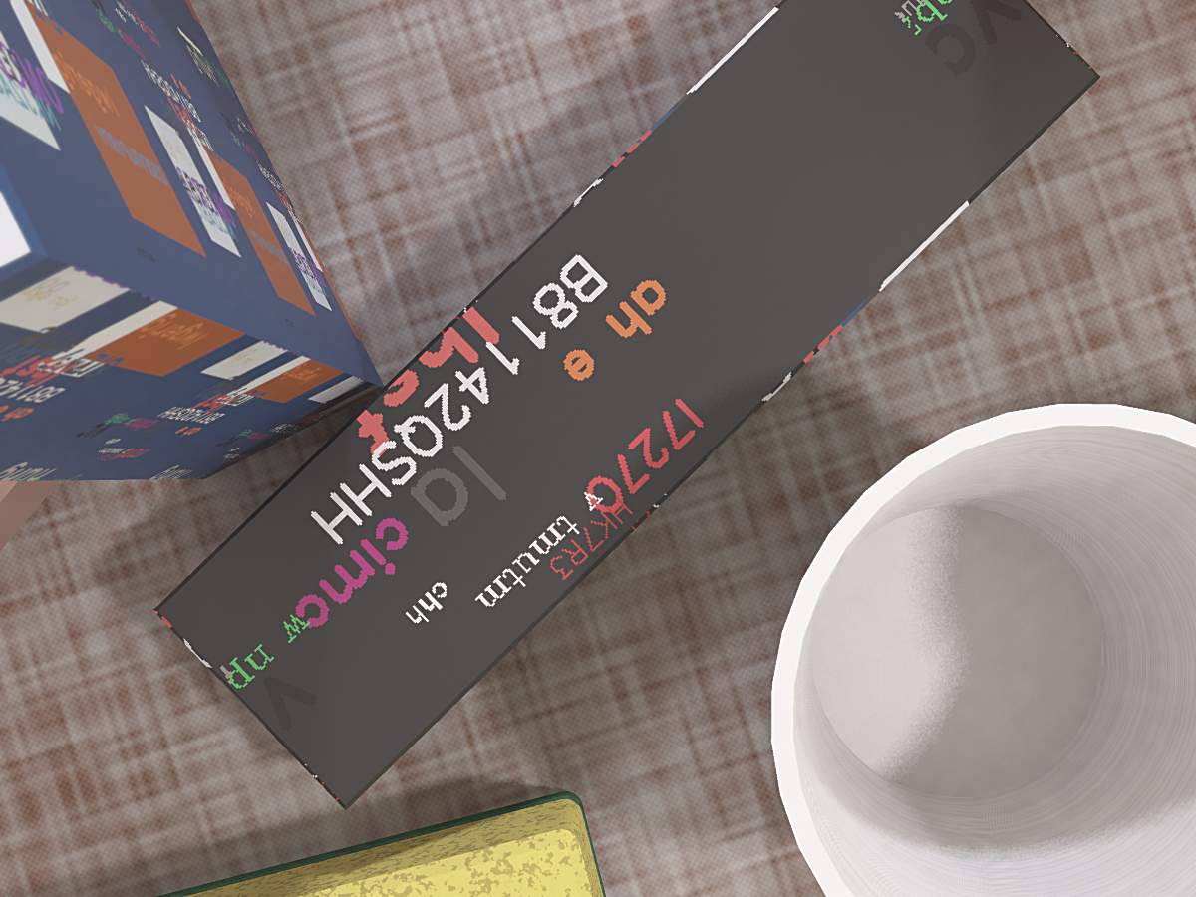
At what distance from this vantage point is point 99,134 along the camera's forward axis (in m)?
0.158

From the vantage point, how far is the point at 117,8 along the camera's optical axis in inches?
8.22

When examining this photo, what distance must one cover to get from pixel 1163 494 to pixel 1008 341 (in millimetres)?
66

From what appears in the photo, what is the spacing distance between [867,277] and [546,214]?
6.8 cm

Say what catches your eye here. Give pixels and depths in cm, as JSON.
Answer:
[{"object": "box", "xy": [611, 365], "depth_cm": 26.2}]

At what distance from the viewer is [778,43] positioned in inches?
10.35

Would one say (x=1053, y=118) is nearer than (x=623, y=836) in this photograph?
Yes

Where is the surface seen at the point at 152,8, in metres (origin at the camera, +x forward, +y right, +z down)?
(0.243, -0.070, -0.070)

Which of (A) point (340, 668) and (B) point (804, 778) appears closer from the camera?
(B) point (804, 778)

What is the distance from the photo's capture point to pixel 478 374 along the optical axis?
0.860 ft

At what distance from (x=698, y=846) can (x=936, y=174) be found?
13.3cm

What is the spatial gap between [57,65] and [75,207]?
29mm

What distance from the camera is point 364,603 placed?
0.262 m

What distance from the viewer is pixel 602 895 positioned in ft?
0.937

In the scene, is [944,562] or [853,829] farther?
[944,562]

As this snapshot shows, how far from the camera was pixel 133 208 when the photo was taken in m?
0.156

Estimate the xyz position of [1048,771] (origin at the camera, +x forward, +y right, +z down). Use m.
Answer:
(0.289, 0.085, 0.061)

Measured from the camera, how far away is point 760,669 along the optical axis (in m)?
0.296
